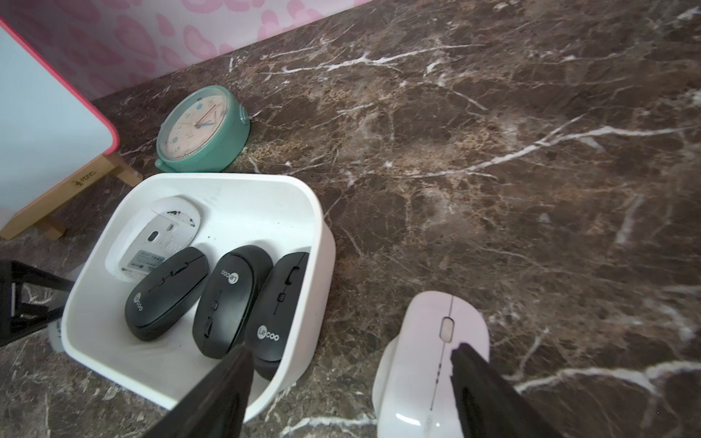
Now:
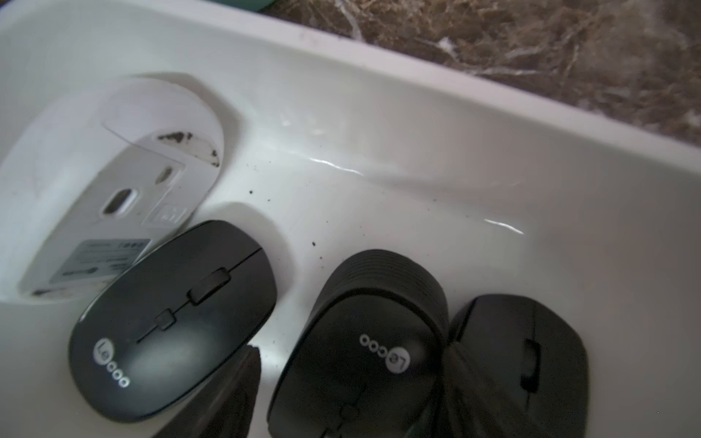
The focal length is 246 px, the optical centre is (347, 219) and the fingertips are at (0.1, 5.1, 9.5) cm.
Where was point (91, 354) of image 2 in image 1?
[133, 299]
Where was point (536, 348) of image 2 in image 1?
[297, 269]
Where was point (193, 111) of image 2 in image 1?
[183, 205]
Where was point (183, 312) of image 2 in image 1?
[167, 278]
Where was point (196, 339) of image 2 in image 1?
[170, 289]
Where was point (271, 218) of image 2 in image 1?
[214, 246]
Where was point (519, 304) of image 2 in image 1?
[298, 254]
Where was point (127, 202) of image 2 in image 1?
[156, 237]
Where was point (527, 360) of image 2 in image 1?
[291, 274]
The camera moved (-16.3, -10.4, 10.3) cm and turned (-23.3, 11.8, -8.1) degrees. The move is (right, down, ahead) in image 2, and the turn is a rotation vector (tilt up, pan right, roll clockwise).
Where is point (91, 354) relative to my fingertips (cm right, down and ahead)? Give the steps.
In image 1: (133, 299)
Lens distortion: small
With the camera's turn undone = (133, 299) rotated by (23.3, -11.8, 8.1) degrees = (27, 161)
Disparity in y = 161 − 354 = -193 px
Pixels from centre = 161 − 219 = -58 px
Depth = (focal length × move down − pixels from centre × move ahead) / disparity = (246 × (-10.4) − (-58) × 10.3) / (-193) = (-2558.4 − (-597.4)) / (-193) = -1961 / (-193) = 10.2 cm
Right of the camera ≈ -10.7 cm
Down from the camera ≈ 5.2 cm
Offset = (right, down, depth) − fingertips = (-10.7, 5.2, 10.2) − (0.1, 5.1, 9.5) = (-10.8, 0.1, 0.7) cm
Would closing now pinch that exact spot? no
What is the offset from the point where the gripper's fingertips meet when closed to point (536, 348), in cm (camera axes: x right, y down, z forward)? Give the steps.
In image 1: (297, 269)
Lens distortion: small
With the camera's turn undone = (297, 269) rotated by (23.3, -11.8, 8.1) degrees = (240, 155)
Disparity in x = 240 − 536 = -296 px
Pixels from centre = 240 − 347 = -107 px
Depth = (focal length × move right − pixels from centre × move ahead) / disparity = (246 × (-16.3) − (-107) × 10.3) / (-296) = (-4009.8 − (-1102.1)) / (-296) = -2907.7 / (-296) = 9.8 cm
Right of the camera ≈ 7.6 cm
Down from the camera ≈ 4.8 cm
Offset = (right, down, depth) − fingertips = (7.6, 4.8, 9.8) − (0.1, 5.1, 9.5) = (7.5, -0.3, 0.3) cm
Would closing now pinch that exact spot? no
